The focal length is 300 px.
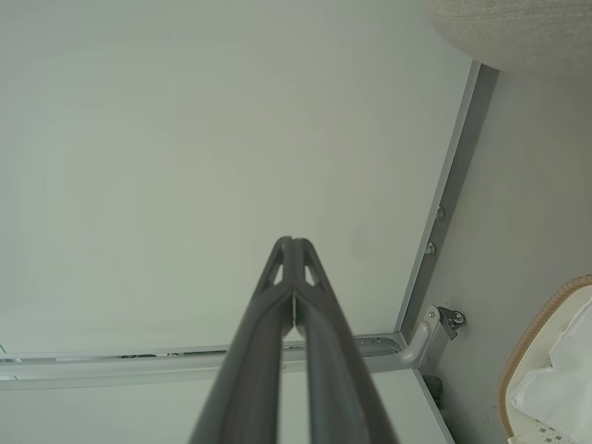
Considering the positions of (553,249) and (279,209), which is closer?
(553,249)

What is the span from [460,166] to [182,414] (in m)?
0.88

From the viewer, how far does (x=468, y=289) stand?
28.34 inches

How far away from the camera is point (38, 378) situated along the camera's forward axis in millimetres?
741

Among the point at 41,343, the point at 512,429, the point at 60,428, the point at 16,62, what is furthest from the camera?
the point at 41,343

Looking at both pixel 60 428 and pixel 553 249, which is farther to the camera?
pixel 60 428

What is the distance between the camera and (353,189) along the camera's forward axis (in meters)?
0.68

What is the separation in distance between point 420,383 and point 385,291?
24.4 cm

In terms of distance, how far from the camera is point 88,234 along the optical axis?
2.127 ft

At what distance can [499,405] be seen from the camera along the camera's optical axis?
0.43 metres

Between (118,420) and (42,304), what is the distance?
34.9 cm

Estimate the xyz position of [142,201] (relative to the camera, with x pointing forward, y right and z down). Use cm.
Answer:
(63.2, -33.0, -4.3)

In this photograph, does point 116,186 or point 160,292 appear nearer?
point 116,186

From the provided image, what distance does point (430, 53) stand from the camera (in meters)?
0.56

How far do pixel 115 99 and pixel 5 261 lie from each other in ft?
1.58

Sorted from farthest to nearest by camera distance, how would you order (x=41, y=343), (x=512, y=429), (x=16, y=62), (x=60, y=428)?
(x=41, y=343)
(x=60, y=428)
(x=16, y=62)
(x=512, y=429)

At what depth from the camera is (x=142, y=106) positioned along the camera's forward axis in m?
0.55

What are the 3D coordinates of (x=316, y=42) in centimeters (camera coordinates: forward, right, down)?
(53.3, 3.7, -31.8)

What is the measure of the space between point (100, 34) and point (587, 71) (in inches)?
24.87

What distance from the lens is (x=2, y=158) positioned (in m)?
0.54

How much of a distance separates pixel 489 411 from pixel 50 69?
1.10 meters

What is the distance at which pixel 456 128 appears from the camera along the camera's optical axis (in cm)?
63.8

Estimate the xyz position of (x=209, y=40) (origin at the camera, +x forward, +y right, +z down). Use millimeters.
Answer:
(512, -149, -315)
